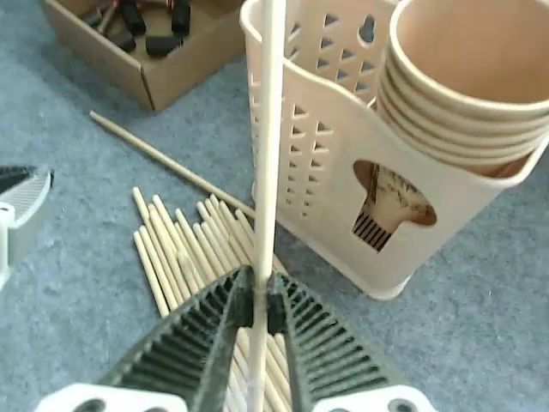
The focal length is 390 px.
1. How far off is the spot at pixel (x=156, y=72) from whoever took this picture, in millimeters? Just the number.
324
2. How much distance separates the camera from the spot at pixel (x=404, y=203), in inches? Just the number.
7.7
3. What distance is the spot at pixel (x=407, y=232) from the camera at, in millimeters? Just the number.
205
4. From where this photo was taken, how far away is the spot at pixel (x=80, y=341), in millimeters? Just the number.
260
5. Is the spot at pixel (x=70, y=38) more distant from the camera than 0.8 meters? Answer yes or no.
no
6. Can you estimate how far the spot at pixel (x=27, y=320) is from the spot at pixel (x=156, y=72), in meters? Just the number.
0.211
